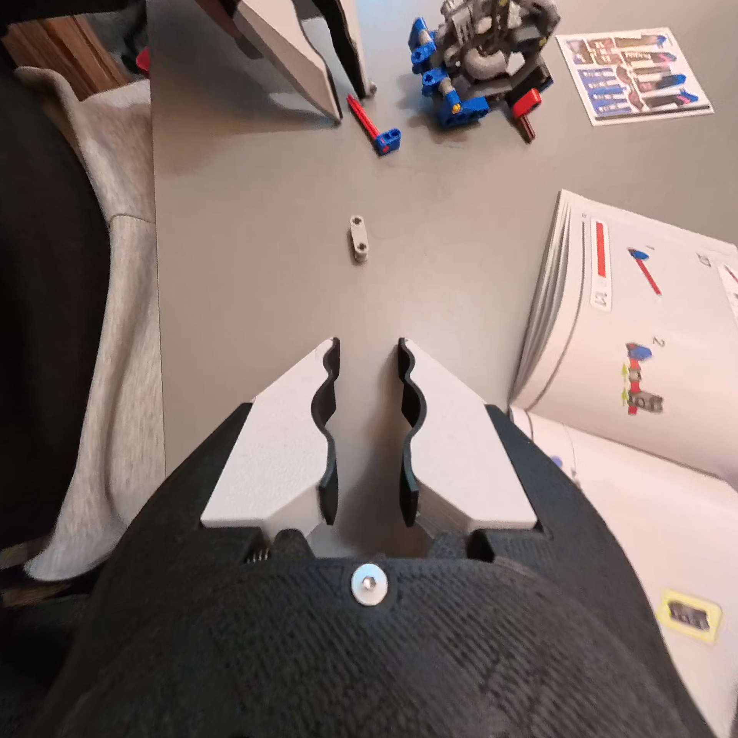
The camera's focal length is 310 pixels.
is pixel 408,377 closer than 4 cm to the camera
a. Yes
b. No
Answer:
b
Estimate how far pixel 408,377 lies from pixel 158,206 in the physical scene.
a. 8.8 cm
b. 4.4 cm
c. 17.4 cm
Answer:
c
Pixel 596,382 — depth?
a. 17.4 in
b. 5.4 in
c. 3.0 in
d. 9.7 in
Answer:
b
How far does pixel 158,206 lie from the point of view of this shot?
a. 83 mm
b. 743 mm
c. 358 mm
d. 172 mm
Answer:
d
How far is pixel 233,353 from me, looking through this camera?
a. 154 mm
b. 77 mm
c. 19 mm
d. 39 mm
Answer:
a
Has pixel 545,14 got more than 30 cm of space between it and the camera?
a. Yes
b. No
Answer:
b
